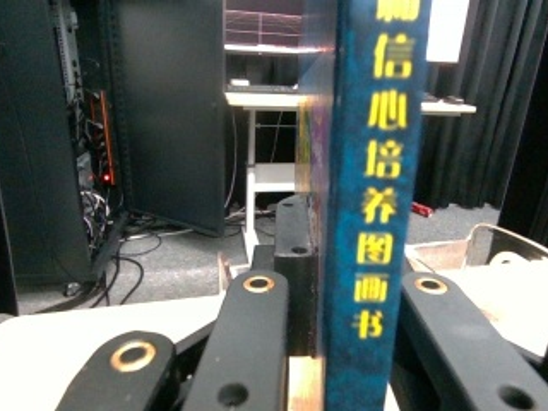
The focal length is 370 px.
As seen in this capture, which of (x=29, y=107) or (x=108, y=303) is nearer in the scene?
(x=29, y=107)

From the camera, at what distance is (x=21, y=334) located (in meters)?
0.384

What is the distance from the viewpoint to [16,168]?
48.54 inches

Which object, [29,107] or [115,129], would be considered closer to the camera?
[29,107]

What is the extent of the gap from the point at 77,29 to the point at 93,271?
39.64 inches

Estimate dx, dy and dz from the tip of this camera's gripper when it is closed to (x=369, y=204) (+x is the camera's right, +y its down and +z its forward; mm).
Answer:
(0, -8, -59)

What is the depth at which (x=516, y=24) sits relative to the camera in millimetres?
2036

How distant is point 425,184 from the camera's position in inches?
92.60

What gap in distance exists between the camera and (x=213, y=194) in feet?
5.398

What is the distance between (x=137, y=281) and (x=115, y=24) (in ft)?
3.595

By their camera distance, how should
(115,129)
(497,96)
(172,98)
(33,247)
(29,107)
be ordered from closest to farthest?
(29,107) < (33,247) < (172,98) < (115,129) < (497,96)

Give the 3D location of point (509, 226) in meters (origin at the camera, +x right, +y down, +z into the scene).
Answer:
(0.895, 0.081, 1.372)

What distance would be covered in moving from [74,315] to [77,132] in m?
1.451

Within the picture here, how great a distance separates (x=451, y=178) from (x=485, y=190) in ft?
0.998

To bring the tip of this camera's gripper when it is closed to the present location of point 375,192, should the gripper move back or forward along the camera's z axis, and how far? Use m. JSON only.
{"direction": "back", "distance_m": 0.060}

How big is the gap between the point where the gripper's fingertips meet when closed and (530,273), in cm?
26.5

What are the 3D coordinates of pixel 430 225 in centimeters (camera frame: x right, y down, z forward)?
(91.9, 11.6, 214.0)

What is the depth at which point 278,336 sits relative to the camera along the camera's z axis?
0.195 ft

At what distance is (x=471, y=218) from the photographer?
7.391 feet

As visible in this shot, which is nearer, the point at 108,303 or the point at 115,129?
the point at 108,303

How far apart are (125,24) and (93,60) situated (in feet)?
0.690

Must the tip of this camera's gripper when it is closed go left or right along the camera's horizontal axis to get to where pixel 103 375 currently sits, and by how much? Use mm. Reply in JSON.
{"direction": "left", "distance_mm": 38}

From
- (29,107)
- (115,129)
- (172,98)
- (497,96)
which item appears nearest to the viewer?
(29,107)

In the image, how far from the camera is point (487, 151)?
2.287 meters

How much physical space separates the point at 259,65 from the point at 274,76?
0.176 metres

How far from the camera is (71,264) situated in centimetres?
140.3

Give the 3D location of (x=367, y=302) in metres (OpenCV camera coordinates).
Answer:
(0.015, 0.015, 0.058)
